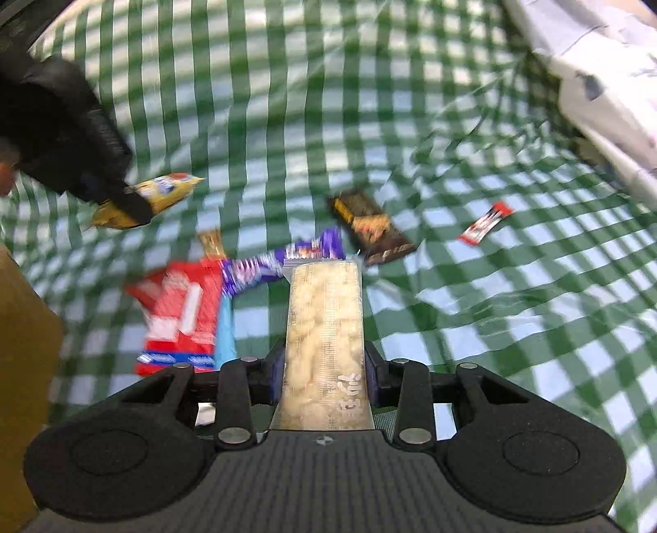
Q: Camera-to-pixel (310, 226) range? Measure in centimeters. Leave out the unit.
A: 33.3
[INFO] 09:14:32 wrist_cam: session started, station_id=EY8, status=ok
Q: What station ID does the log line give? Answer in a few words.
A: EY8
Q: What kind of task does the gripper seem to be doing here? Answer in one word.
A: Grasping
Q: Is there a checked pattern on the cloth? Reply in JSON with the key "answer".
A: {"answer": "yes"}
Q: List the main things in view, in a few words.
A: Wrapped snacks, checked cloth, black grippers, brown box
